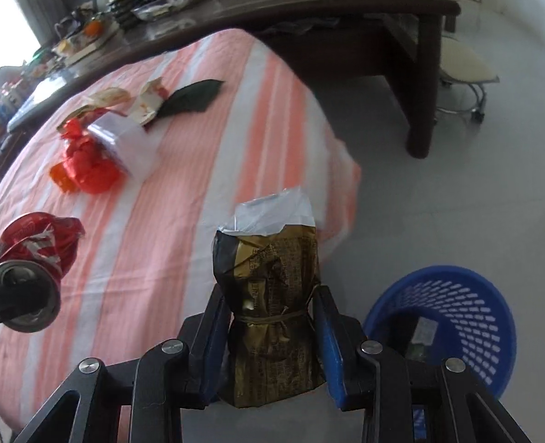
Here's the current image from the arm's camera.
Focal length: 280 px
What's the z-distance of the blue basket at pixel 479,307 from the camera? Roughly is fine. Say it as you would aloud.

three hundred fifty-four millimetres

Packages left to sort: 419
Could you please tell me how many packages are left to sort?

419 packages

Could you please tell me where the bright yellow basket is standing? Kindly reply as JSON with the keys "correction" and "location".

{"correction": "The basket is blue, not yellow.", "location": "on the floor, to the right of the gripper"}

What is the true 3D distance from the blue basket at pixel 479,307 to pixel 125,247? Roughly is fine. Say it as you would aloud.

four hundred ninety-six millimetres

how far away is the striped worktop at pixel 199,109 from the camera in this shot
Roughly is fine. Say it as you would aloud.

three hundred two millimetres

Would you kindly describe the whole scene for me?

A dark two-fingered gripper is holding a shiny brown and gold package beside a table covered with a striped cloth. Several items, including some shiny red ones, sit on the cloth. A basket stands on the grey floor, and dark wooden furniture is visible in the background.

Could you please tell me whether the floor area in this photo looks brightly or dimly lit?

The floor area looks rather dim, with soft, muted light.

